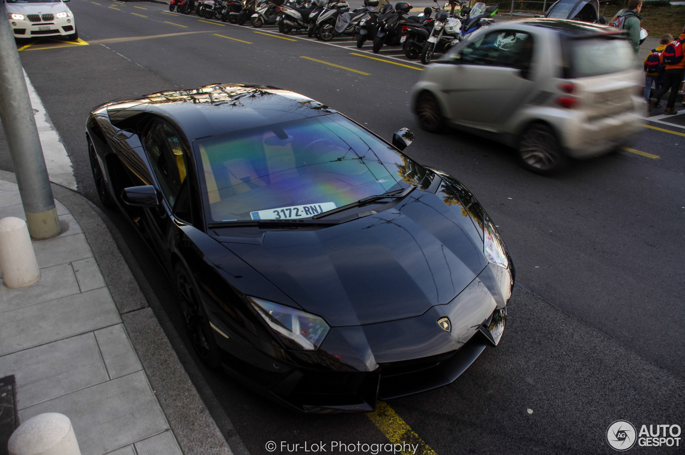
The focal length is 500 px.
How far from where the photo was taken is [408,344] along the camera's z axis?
2.54m

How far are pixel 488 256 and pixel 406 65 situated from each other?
37.8 feet

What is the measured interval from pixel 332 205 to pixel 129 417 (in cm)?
173

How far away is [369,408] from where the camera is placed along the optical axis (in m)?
2.53

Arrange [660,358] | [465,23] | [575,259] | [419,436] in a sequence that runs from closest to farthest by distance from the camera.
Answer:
[419,436], [660,358], [575,259], [465,23]

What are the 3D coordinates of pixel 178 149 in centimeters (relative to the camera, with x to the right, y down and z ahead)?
(-116, -55, 355)

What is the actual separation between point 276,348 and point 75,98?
923cm

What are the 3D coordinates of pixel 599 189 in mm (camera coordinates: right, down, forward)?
(2972, -436, 5828)

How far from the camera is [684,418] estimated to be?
112 inches

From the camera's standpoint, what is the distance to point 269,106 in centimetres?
396

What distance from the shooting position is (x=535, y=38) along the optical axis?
6184 millimetres

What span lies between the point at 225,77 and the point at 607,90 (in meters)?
8.33

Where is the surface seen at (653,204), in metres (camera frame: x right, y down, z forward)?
(3.37, -0.25, 5.47)

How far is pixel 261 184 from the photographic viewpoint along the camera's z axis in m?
3.36

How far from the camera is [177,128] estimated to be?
364 cm

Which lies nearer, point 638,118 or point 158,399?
point 158,399

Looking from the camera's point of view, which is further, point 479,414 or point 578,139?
point 578,139

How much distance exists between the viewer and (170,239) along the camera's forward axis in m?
3.38

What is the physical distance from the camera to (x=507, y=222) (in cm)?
507

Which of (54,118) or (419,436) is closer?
(419,436)

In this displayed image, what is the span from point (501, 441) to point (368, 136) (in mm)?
2438

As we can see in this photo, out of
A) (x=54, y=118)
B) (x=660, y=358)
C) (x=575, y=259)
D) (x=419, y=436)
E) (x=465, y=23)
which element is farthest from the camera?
(x=465, y=23)

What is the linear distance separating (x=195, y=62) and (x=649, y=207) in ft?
37.6
